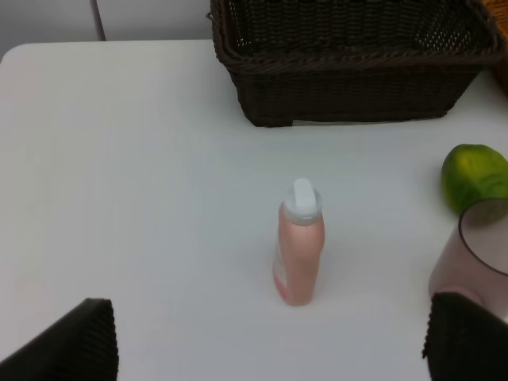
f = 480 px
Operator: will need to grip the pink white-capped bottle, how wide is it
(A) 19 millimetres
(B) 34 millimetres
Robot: (B) 34 millimetres
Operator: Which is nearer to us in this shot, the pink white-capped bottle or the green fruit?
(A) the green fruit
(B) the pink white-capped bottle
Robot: (B) the pink white-capped bottle
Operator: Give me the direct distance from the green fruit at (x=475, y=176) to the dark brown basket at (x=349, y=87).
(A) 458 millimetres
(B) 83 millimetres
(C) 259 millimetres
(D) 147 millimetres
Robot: (D) 147 millimetres
